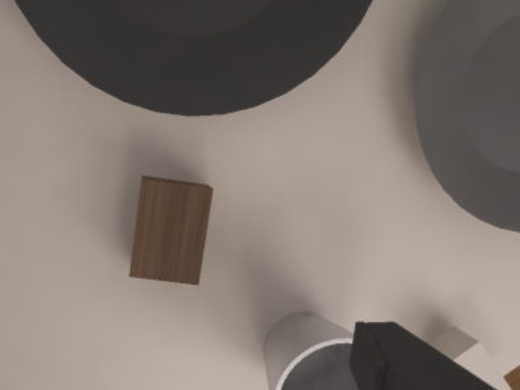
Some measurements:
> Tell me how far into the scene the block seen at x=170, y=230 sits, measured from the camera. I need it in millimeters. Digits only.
383
